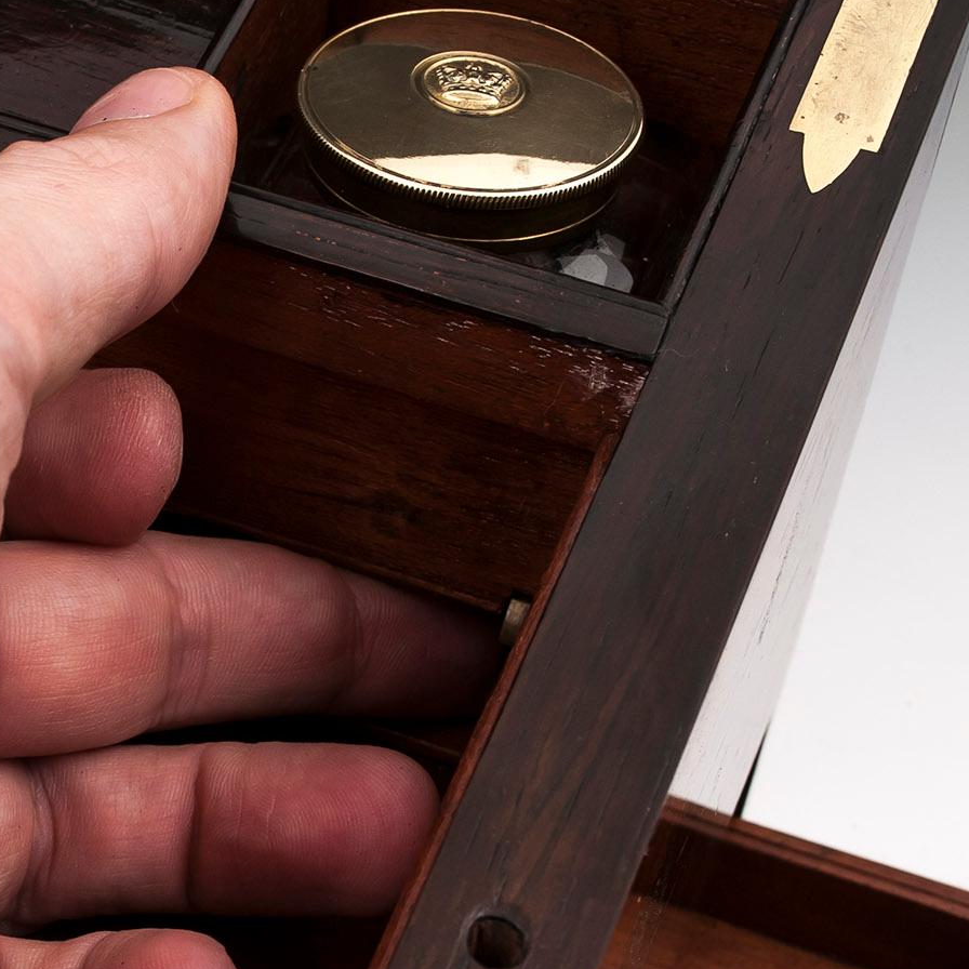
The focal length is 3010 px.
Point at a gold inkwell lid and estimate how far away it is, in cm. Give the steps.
Pixel: (469, 122)
Edges: (296, 101), (638, 140)
Span in the image = sqrt((638 - 296)^2 + (140 - 101)^2) = 344 px
Actual span ≈ 4.0 cm
Depth = focal length * actual span / span in the image = 3010 * 4.0 / 344 = 35.0 cm
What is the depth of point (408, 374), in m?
0.326
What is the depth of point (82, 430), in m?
0.338
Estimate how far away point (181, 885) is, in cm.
35.9
